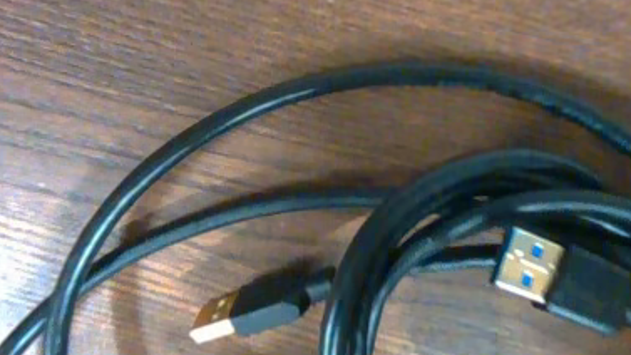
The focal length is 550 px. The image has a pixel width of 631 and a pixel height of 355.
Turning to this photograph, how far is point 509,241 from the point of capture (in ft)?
0.357

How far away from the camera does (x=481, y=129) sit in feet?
0.463

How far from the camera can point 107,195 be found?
0.152 metres

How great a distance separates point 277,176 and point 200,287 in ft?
0.123

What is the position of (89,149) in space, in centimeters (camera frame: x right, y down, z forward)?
(-5.8, -0.7, 15.2)

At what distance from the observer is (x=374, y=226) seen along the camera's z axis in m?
0.118

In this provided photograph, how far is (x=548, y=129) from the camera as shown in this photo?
0.457 ft

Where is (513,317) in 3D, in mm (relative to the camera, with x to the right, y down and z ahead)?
(56, 39, 145)

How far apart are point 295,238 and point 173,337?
0.146 ft

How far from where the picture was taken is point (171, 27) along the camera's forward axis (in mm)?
147

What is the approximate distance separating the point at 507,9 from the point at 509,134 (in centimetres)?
3.2

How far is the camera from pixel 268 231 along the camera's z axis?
149mm

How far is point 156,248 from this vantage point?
149 millimetres

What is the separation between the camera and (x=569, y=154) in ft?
0.457

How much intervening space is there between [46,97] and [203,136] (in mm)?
42

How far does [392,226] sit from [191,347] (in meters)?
0.073

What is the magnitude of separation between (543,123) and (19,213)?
14.1 cm

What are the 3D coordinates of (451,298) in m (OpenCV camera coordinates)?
(0.038, 0.034, 0.146)
